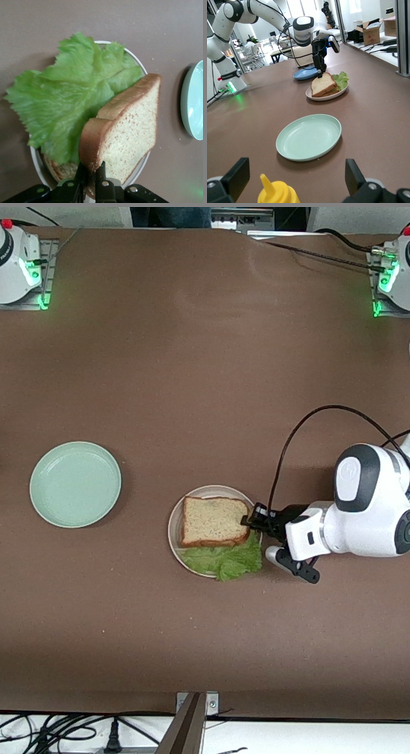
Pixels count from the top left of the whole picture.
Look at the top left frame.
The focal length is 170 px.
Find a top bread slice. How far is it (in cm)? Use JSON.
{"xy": [124, 126], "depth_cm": 16.7}
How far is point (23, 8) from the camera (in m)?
0.162
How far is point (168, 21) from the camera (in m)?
0.343
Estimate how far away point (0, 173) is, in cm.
15.6
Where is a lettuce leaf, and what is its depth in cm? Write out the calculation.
Location: (63, 98)
Edges: (28, 145), (100, 47)
Apparent size = sqrt((100 - 28)^2 + (145 - 47)^2) = 122 px
Real size ≈ 11.0 cm
Depth = focal length * real size / apparent size = 170 * 11.0 / 122 = 15.3 cm
